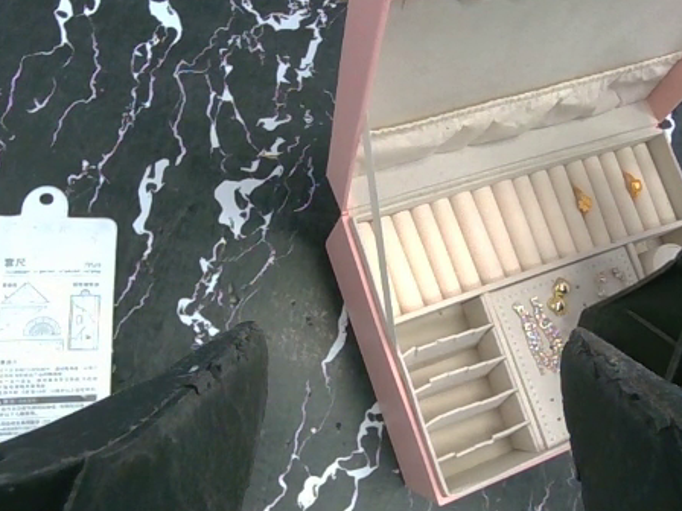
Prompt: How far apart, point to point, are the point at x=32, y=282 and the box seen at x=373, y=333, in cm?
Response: Estimated: 20.6 cm.

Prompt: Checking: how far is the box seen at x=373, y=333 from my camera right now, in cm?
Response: Around 39.2 cm.

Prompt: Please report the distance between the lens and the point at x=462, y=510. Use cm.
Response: About 43.1 cm.

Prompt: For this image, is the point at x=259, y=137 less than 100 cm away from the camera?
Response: yep

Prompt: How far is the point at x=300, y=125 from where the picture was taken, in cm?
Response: About 46.8 cm.

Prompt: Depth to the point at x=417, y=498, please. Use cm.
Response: I'd estimate 42.9 cm.

